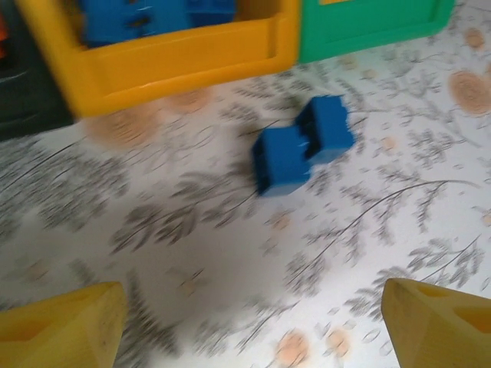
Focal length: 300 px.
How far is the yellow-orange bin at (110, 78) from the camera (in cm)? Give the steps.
Real size: about 12.2 cm
Opposite edges: (46, 58), (296, 58)
Size in pixels = 296 - 46 = 250 px
Depth = focal length * real size / size in pixels = 300 * 12.2 / 250 = 14.6 cm
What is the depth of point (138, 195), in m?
0.165
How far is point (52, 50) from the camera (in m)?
0.120
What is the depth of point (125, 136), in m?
0.171
